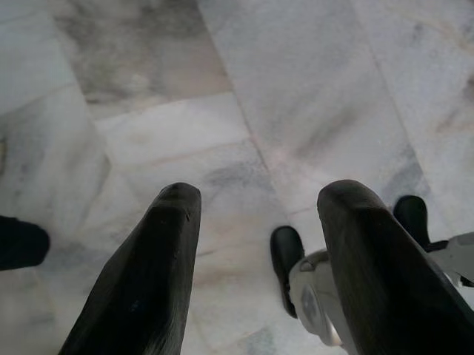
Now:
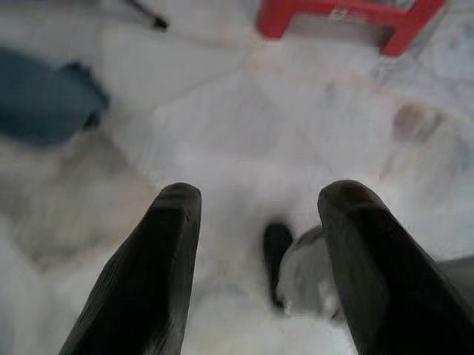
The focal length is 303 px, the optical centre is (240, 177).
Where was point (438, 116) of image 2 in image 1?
out of view
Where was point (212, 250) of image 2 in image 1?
[256, 139]
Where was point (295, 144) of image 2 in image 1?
[367, 69]
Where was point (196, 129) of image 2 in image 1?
[279, 23]
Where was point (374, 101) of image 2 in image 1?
[457, 54]
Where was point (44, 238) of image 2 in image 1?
[104, 77]
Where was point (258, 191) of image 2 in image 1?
[318, 100]
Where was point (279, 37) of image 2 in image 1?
out of view
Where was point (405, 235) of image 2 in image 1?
on the gripper
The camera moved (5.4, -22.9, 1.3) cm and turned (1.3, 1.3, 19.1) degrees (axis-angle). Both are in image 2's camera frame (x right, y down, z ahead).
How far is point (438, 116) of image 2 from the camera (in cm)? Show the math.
In image 1: out of view, so can't triangulate
Estimated depth ≈ 68.1 cm
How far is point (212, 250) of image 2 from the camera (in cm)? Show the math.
In image 1: (256, 139)
Lens distortion: small
With the camera's turn undone = (256, 139) rotated by (-1.3, -1.3, -19.1) degrees = (237, 144)
Shift in y = 144 - 250 = -106 px
Pixels from centre = 144 - 177 = -33 px
Depth = (focal length × move down - pixels from centre × move ahead) / shift = (303 × (-22.9) - (-33) × 1.3) / (-106) = (-6938.7 - (-42.9)) / (-106) = -6895.8 / (-106) = 65.1 cm
